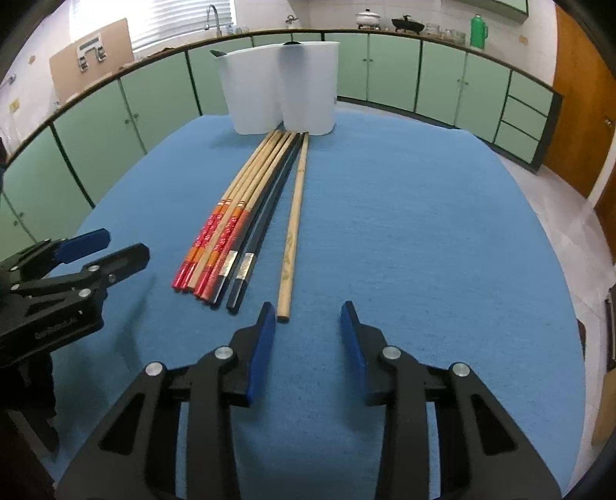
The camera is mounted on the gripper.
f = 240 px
Q1. Please give distance of the surface at (353, 328) from the surface at (272, 356).
A1. 50 mm

Q2. What is the distance between the camera and the surface at (169, 305)?
A2. 138 mm

Q3. Say the depth of the surface at (473, 323).
A3. 117 mm

Q4. ok so the surface at (341, 102) and the surface at (272, 356), which one is further away from the camera in this shot
A4. the surface at (341, 102)

Q5. Need to know the nearer one: the surface at (404, 193) or the surface at (133, 365).
A5. the surface at (133, 365)

Q6. From this vantage point, how far off is the surface at (353, 328)?
A6. 96 mm

